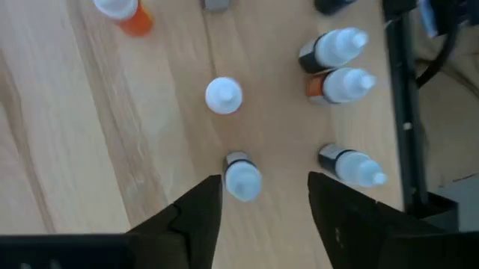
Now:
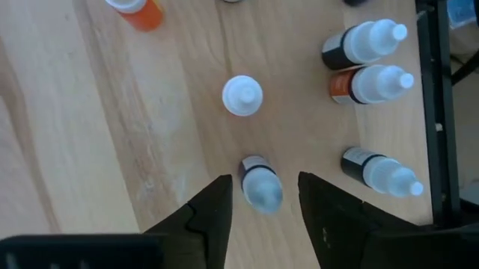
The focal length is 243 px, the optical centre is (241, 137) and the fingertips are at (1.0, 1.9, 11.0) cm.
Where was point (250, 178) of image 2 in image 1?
[232, 171]
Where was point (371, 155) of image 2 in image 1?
[343, 150]
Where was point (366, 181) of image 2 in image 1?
[338, 174]
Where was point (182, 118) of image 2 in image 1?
[169, 117]
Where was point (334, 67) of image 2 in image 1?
[310, 71]
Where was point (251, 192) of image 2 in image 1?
[233, 183]
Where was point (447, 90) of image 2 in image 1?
[413, 92]
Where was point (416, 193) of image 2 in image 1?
[379, 183]
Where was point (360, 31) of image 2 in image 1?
[328, 39]
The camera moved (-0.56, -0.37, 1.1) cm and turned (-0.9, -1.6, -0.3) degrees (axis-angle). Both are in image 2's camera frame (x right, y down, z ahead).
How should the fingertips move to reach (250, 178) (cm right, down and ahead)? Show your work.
In image 1: (232, 171)
Lens distortion: small
With the camera's turn undone = (232, 171) rotated by (0.9, 1.6, 0.3) degrees = (239, 167)
Disparity in x = 239 - 250 = -11 px
Pixels from centre = 239 - 241 = -2 px
Depth = (focal length * move right - pixels from centre * move ahead) / disparity = (243 * (-0.56) - (-2) * 1.1) / (-11) = (-136.08 - (-2.2)) / (-11) = -133.88 / (-11) = 12.2 cm
Right of the camera = (x - centre x) * depth / focal length = (250 - 241) * 12.2 / 243 = 0.5 cm
Down from the camera = (y - centre y) * depth / focal length = (178 - 137) * 12.2 / 243 = 2.1 cm
From the fingertips = (right, down, depth) - fingertips = (0.5, 2.1, 12.2) - (1.0, 1.9, 11.0) = (-0.5, 0.2, 1.2) cm
Between the fingers? maybe
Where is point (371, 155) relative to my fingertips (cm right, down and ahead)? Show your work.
In image 1: (343, 150)
Lens distortion: small
With the camera's turn undone = (343, 150) rotated by (0.9, 1.6, 0.3) degrees = (351, 147)
Disparity in x = 351 - 371 = -20 px
Pixels from centre = 351 - 241 = 110 px
Depth = (focal length * move right - pixels from centre * move ahead) / disparity = (243 * (-0.56) - 110 * 1.1) / (-20) = (-136.08 - 121) / (-20) = -257.08 / (-20) = 12.9 cm
Right of the camera = (x - centre x) * depth / focal length = (371 - 241) * 12.9 / 243 = 6.9 cm
Down from the camera = (y - centre y) * depth / focal length = (155 - 137) * 12.9 / 243 = 1.0 cm
From the fingertips = (right, down, depth) - fingertips = (6.9, 1.0, 12.9) - (1.0, 1.9, 11.0) = (5.9, -0.9, 1.9) cm
Between the fingers? no
